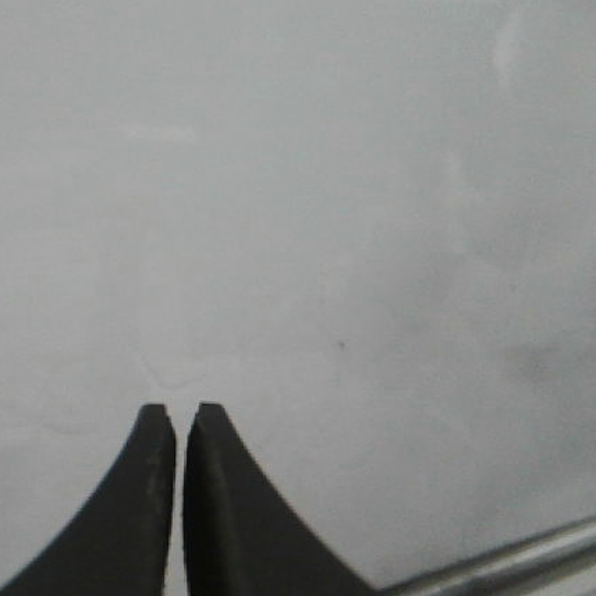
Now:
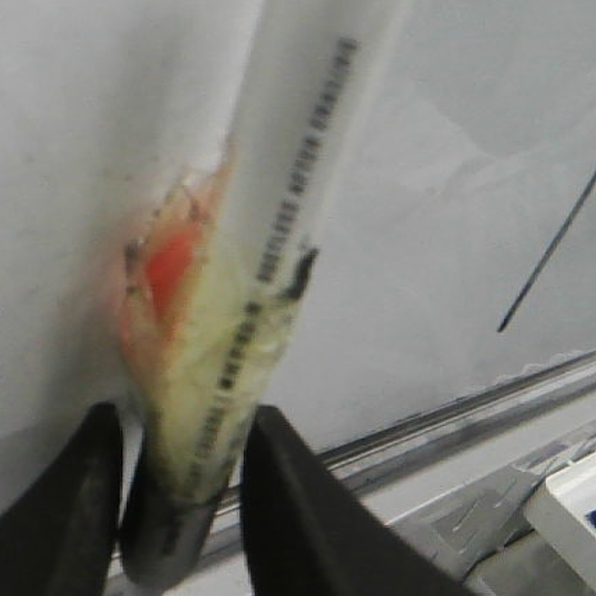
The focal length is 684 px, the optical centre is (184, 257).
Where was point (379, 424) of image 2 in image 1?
[395, 573]
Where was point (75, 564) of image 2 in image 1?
on the gripper
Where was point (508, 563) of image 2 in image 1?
out of view
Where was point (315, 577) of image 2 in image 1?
on the gripper
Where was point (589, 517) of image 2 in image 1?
out of view
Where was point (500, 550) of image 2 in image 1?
out of view
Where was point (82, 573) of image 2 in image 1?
on the gripper
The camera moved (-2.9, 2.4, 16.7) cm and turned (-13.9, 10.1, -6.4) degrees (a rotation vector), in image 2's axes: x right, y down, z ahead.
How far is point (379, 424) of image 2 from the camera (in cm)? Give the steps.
In image 1: (395, 573)
Lens distortion: small
Corrected for the turn = (395, 573) rotated by (13.9, -10.1, 6.4) degrees = (234, 394)
Parallax in x = 234 - 379 = -145 px
Pixels from centre = 234 - 184 = 50 px
Depth = (focal length · move right - pixels from centre · move ahead) / parallax = (684 · (-2.9) - 50 · 16.7) / (-145) = (-1983.6 - 835) / (-145) = -2818.6 / (-145) = 19.4 cm
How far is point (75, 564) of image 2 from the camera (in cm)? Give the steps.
In image 1: it moves with the camera, so can't triangulate
Estimated depth ≈ 7.4 cm
